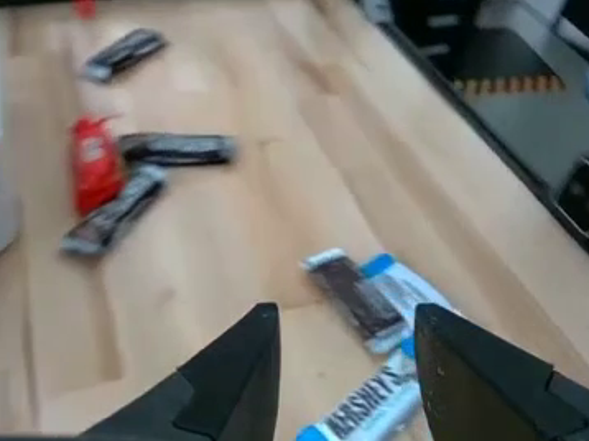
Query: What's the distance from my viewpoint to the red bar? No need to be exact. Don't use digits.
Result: thirty-six centimetres
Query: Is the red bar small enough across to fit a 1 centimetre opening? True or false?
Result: false
